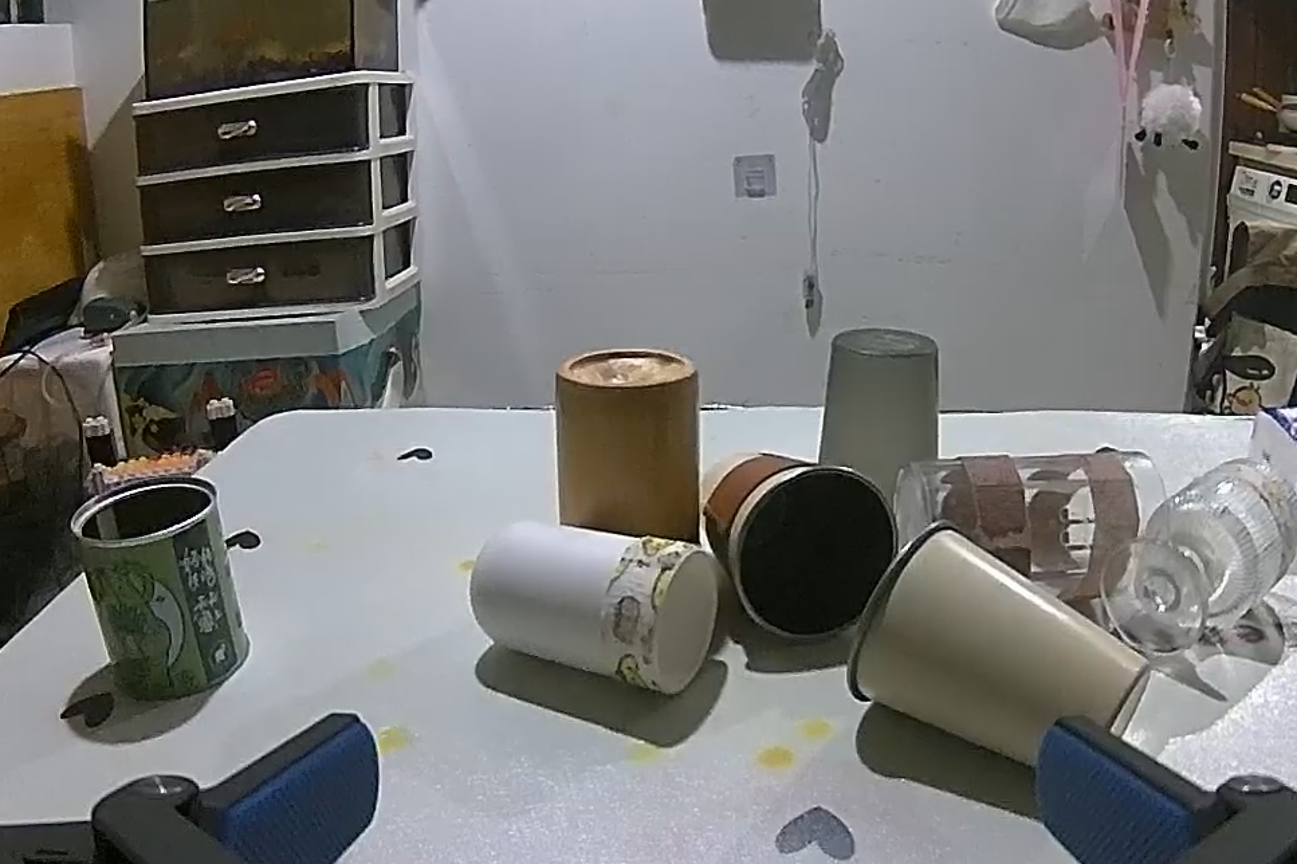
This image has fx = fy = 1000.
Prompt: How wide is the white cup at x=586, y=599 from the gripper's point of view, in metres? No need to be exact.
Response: Close to 0.06 m.

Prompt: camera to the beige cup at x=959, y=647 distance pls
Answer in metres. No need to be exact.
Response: Maybe 0.35 m.

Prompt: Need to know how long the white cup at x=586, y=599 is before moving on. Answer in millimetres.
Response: Looks like 107 mm.

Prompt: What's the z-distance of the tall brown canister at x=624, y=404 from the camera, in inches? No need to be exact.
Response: The depth is 17 in.

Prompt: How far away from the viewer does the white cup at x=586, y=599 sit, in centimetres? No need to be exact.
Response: Depth: 40 cm.

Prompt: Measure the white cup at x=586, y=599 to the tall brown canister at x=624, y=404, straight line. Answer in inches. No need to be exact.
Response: Just about 4 in.

